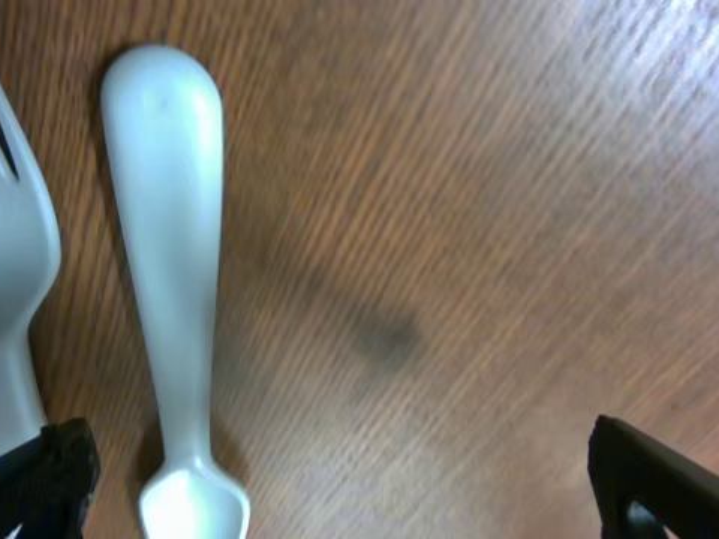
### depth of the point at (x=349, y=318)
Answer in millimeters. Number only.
123

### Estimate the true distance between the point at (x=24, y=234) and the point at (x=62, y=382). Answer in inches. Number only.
1.9

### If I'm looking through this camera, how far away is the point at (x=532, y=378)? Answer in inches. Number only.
5.6

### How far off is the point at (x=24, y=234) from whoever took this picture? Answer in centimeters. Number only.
9.6

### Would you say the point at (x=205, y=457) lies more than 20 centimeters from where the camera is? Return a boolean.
false

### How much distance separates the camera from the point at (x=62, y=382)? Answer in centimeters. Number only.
12.3

